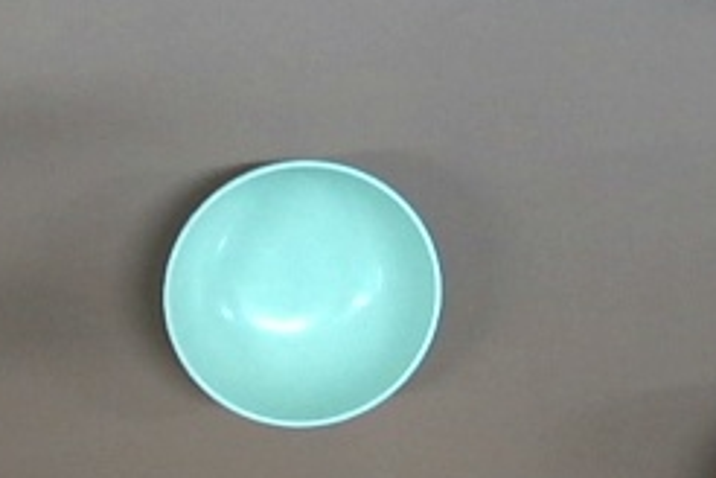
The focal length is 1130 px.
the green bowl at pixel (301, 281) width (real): 139 mm
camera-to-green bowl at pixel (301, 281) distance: 596 mm
